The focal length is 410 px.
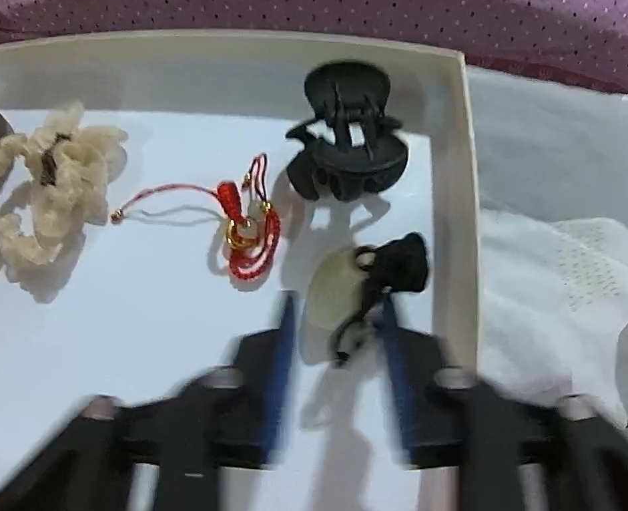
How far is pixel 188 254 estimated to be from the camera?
0.165m

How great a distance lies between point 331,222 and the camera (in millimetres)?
168

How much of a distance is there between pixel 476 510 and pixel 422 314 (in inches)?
4.22

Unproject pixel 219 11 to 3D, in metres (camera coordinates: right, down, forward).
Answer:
(-0.196, -0.477, 0.701)

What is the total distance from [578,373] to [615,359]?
22 millimetres

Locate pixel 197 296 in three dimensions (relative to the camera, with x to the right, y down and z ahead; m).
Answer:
(-0.047, 0.017, 0.160)

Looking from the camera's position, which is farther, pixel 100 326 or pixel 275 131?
pixel 275 131

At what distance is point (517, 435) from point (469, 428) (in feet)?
0.033

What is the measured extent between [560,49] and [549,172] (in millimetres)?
734

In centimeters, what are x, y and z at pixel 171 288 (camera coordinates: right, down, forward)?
(-5.8, 1.5, 16.1)

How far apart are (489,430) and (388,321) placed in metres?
0.048

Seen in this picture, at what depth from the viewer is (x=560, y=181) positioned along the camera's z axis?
0.171m

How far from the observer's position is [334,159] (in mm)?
128

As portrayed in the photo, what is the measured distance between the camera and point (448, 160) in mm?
163

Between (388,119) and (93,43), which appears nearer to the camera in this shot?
(388,119)

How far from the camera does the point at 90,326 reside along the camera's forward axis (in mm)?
156

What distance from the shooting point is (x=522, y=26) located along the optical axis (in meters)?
0.635

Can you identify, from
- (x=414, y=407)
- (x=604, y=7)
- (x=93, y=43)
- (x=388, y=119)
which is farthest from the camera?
(x=604, y=7)

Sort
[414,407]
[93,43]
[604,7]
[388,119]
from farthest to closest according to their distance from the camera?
[604,7]
[93,43]
[388,119]
[414,407]

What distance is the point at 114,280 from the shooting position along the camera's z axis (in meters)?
0.162

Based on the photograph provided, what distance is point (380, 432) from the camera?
145 millimetres
